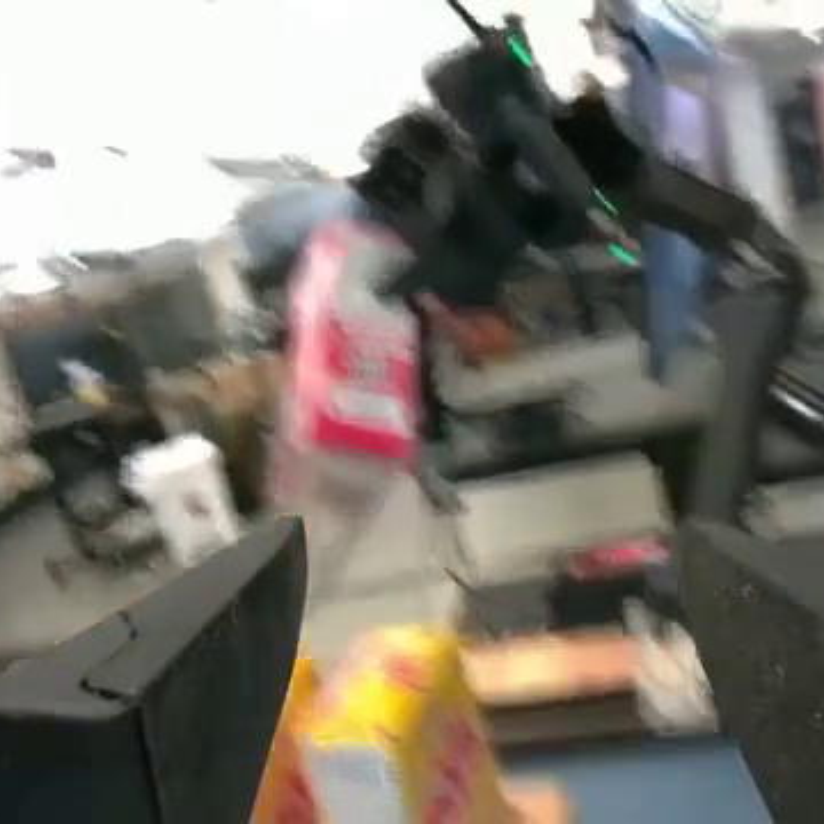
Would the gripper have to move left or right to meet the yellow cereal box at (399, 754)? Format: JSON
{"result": "left"}
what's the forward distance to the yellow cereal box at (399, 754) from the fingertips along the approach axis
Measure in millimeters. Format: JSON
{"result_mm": 106}
